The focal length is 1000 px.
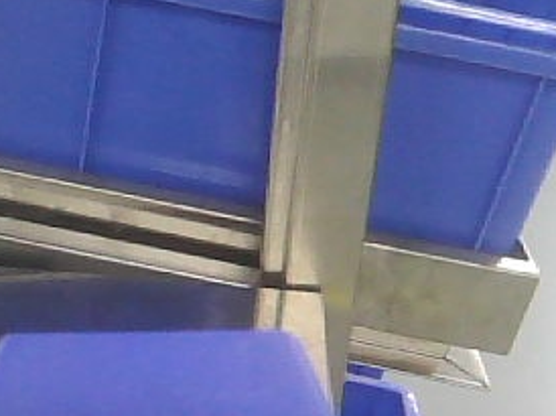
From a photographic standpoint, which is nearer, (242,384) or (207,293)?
(242,384)

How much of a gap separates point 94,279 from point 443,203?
0.25 meters

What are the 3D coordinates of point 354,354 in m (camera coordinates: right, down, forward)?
(0.055, 0.107, 0.744)

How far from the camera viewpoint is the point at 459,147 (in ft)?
2.32

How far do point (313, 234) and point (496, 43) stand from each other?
169mm

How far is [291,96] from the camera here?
2.029ft

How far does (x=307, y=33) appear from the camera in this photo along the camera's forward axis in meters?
0.60

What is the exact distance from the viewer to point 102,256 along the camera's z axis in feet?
2.22

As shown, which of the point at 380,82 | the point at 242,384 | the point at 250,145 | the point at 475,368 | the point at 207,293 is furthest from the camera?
the point at 475,368

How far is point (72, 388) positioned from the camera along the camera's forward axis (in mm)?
106

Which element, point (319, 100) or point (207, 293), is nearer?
point (319, 100)

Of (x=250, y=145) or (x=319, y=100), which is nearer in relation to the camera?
(x=319, y=100)

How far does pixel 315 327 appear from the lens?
2.043ft

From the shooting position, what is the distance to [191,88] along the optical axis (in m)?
0.69

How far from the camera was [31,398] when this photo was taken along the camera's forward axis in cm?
10.4

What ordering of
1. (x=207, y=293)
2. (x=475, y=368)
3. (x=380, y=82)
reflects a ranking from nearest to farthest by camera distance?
(x=380, y=82)
(x=207, y=293)
(x=475, y=368)

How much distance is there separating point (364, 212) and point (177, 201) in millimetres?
133

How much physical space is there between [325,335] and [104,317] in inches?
5.97

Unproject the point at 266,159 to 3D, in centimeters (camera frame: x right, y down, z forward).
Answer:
(-0.8, -3.4, 70.8)

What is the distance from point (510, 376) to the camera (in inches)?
74.55

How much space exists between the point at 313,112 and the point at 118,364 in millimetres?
516

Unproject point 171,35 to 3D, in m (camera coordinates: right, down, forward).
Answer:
(-0.071, -0.116, 0.672)
